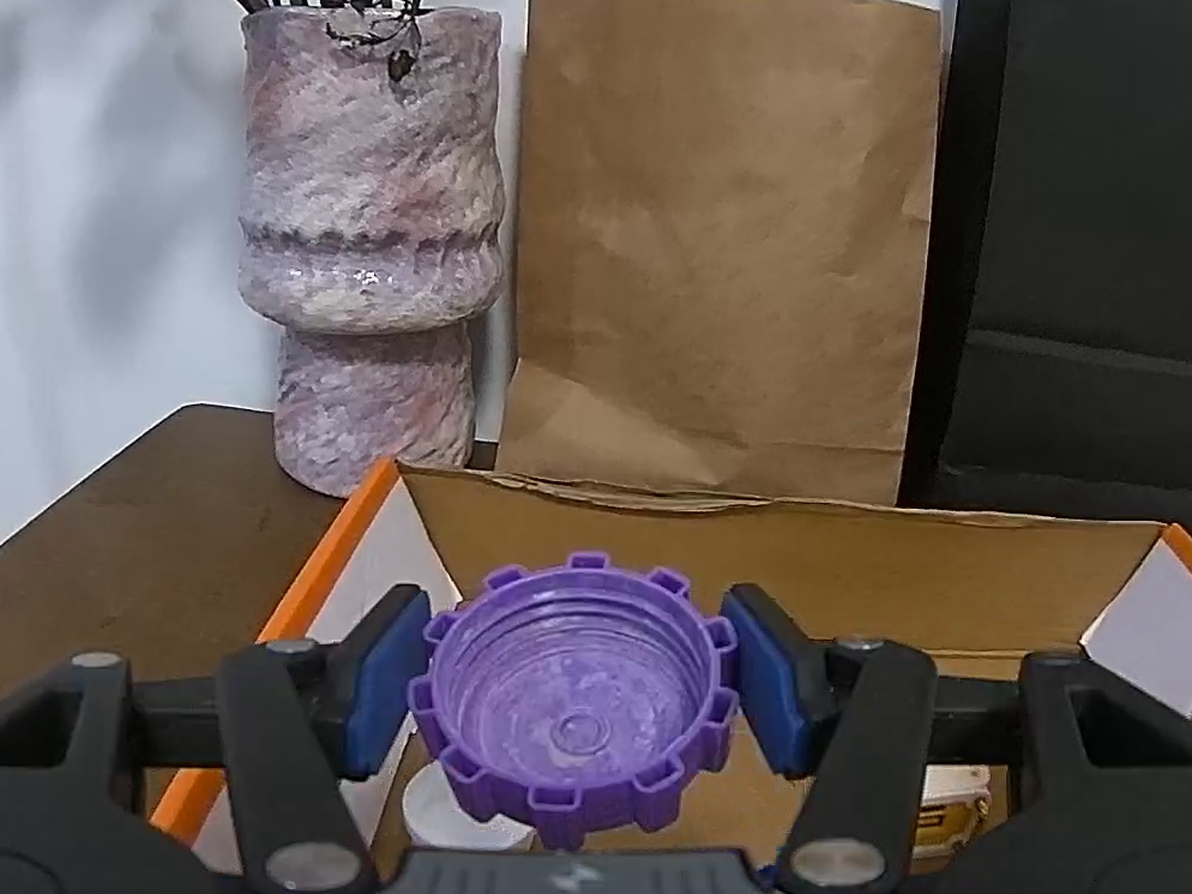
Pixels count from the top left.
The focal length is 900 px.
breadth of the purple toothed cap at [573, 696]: 49 millimeters.
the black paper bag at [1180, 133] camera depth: 323 millimeters.
